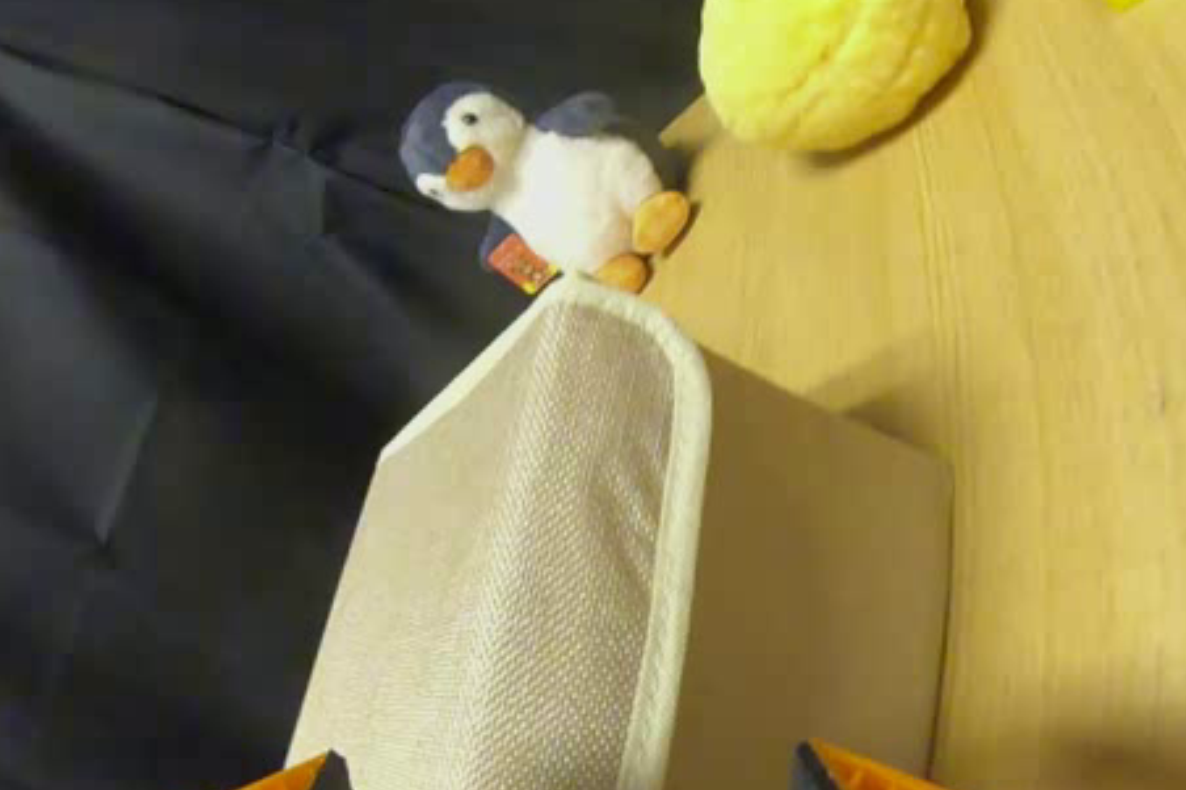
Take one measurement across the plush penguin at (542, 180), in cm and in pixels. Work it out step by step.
Actual size ≈ 21.6 cm
Edge pixels: (402, 157), (692, 205)
Size in pixels = √((692 − 402)² + (205 − 157)²) = 294 px
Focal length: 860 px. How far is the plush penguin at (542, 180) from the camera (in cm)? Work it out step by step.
Distance from the camera = focal length × actual size / size in pixels = 860 × 21.6 / 294 = 63.2 cm
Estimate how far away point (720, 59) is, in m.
0.42
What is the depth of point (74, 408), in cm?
92.3
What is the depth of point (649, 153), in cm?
62.8
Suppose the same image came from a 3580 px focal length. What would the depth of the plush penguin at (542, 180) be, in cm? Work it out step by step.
Distance from the camera = focal length × actual size / size in pixels = 3580 × 21.6 / 294 = 263.0 cm
